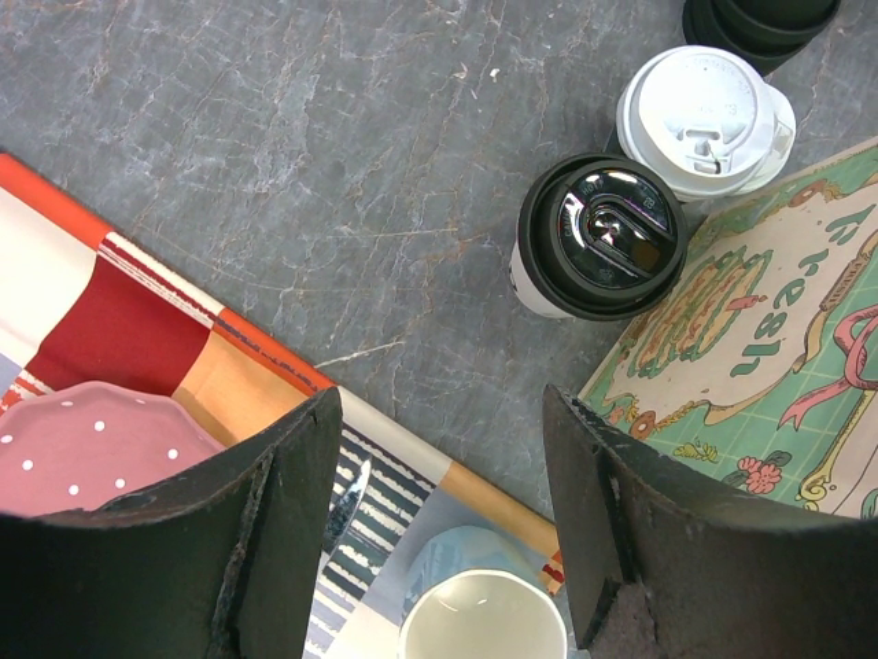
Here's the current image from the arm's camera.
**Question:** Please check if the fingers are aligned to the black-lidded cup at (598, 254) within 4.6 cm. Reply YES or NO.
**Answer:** NO

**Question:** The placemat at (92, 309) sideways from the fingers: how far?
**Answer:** left by 24.0 cm

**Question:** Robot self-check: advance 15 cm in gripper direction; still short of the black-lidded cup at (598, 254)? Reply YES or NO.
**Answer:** NO

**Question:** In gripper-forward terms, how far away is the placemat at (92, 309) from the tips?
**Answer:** approximately 16.3 cm

